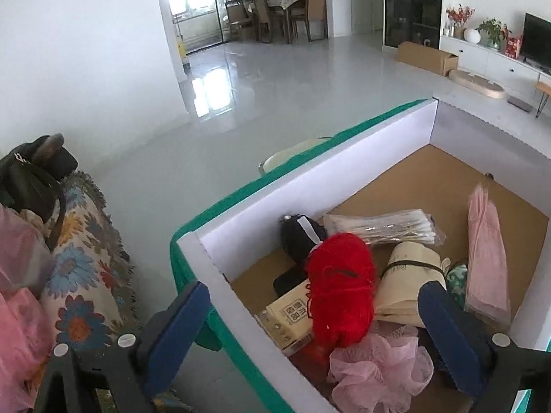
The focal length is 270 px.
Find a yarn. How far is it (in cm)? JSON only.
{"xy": [341, 289], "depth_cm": 22.9}
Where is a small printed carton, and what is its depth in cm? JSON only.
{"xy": [288, 317], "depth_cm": 25.7}
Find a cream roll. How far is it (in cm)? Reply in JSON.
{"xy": [408, 280], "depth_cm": 25.6}
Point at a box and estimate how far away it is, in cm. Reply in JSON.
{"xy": [308, 188], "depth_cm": 33.3}
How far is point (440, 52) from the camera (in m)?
2.20
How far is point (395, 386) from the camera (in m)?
0.17
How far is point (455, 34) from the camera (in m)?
2.14
